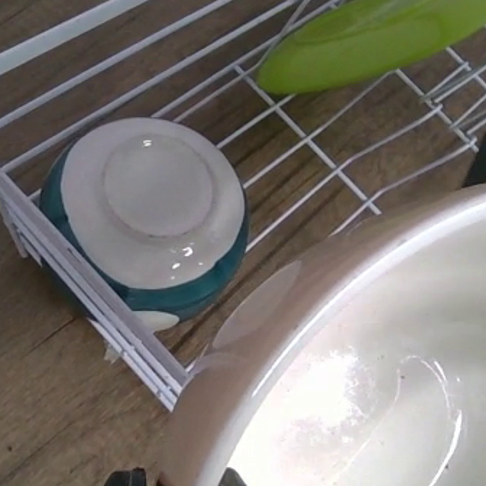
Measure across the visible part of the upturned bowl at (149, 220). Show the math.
Actual size ≈ 10.3 cm
Edge pixels: (87, 133), (226, 284)
Apparent size = √((226 - 87)² + (284 - 133)²) = 205 px
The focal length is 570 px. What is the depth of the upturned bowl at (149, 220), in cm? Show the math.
Distance = focal length × actual size / apparent size = 570 × 10.3 / 205 = 28.6 cm
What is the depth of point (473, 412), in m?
0.133
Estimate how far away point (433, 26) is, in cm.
30.5
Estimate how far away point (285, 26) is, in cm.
44.3
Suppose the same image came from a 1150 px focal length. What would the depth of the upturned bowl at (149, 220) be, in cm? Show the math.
Distance = focal length × actual size / apparent size = 1150 × 10.3 / 205 = 57.8 cm
